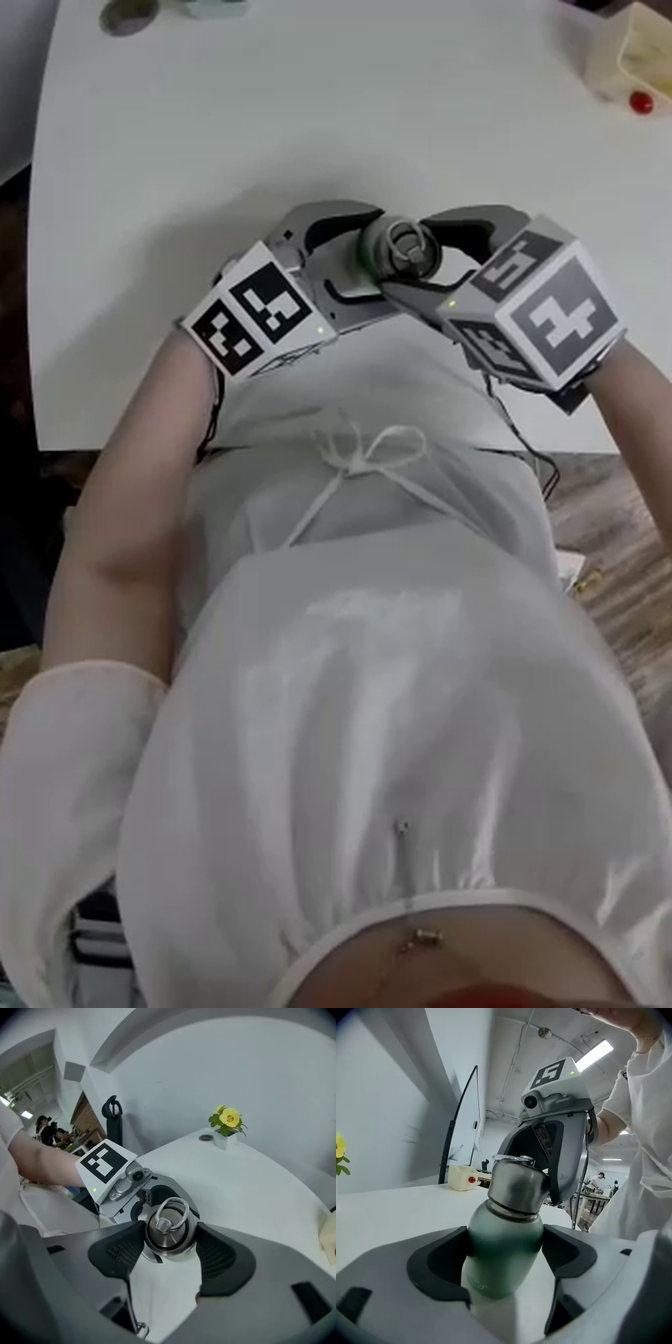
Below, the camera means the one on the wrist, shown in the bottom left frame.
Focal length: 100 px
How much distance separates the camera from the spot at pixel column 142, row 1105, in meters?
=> About 0.75 m
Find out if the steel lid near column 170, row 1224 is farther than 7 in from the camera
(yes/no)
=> No
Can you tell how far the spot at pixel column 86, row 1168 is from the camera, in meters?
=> About 0.12 m
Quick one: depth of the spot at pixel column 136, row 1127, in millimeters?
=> About 1022 mm
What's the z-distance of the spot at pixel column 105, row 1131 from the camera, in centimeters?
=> About 115 cm
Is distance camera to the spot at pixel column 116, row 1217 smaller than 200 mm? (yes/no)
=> Yes
